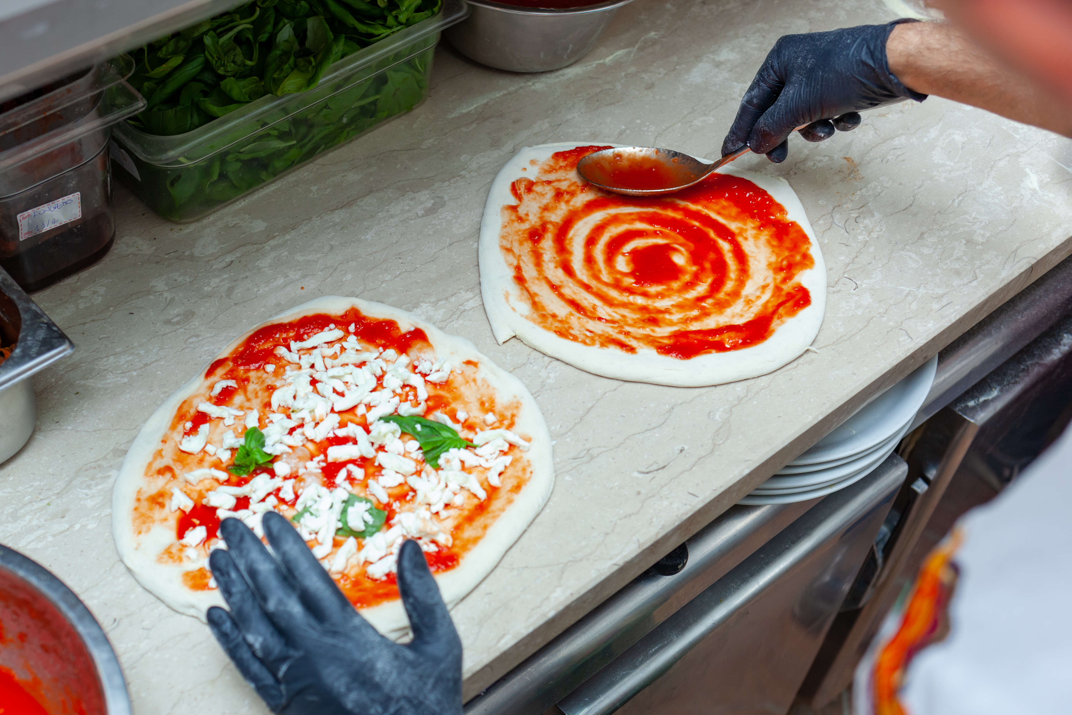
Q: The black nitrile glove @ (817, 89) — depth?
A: 92.5 centimetres
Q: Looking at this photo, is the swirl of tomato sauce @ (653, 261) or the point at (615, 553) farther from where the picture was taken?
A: the swirl of tomato sauce @ (653, 261)
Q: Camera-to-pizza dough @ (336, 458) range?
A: 77.2 centimetres
